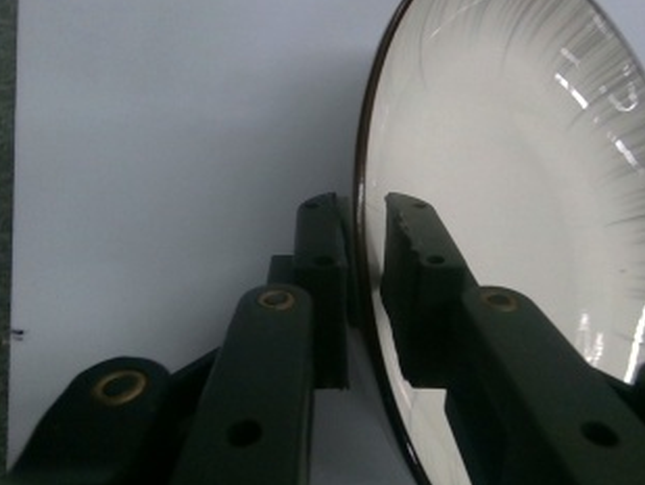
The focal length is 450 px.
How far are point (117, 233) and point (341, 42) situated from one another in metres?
0.096

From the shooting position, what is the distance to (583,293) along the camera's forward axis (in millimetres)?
179

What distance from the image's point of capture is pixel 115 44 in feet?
0.394

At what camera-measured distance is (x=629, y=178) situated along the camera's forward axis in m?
0.185

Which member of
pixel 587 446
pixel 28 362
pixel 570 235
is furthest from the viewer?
pixel 570 235

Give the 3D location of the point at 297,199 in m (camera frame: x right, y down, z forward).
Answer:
(-0.007, -0.013, 0.135)

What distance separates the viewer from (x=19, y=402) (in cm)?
9.8

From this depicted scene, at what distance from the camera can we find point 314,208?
11.0 cm

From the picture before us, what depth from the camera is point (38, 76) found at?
11.1 centimetres

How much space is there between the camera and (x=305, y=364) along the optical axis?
0.203ft

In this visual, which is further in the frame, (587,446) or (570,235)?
(570,235)

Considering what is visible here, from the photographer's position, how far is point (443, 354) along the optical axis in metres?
0.086

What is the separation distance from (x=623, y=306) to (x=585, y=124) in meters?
0.076

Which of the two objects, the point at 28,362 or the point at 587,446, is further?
the point at 28,362

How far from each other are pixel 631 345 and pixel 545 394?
153 millimetres

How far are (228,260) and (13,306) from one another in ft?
0.160

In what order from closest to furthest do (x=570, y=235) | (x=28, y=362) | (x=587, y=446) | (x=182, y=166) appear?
(x=587, y=446) → (x=28, y=362) → (x=182, y=166) → (x=570, y=235)

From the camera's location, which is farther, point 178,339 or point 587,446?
point 178,339

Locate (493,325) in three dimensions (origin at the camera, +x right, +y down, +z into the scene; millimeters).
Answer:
(27, 13, 70)

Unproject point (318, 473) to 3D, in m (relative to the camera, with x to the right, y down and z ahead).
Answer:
(-0.001, 0.063, 0.123)

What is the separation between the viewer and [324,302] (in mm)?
84

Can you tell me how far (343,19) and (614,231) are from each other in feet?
0.452

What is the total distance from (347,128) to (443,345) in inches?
3.30
